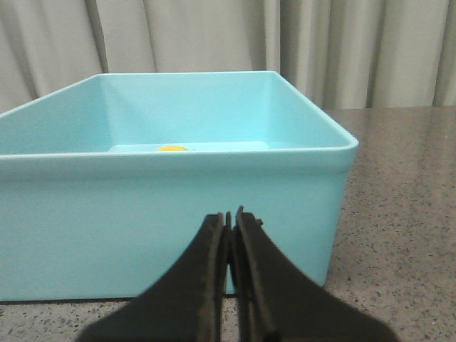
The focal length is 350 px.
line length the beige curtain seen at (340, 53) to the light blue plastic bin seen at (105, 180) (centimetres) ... 61
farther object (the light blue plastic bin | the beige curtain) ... beige curtain
